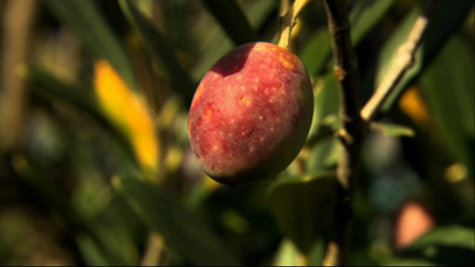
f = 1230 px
- Not the length, the width: how wide is the olive fruit at (250, 113)?
- 1.9 centimetres
- will need to grip the yellow leaf at (127, 113), how wide is it
- 0.8 centimetres
- What's nearer the camera in this picture, the yellow leaf at (127, 113) or the thin twig at (397, 68)?
- the thin twig
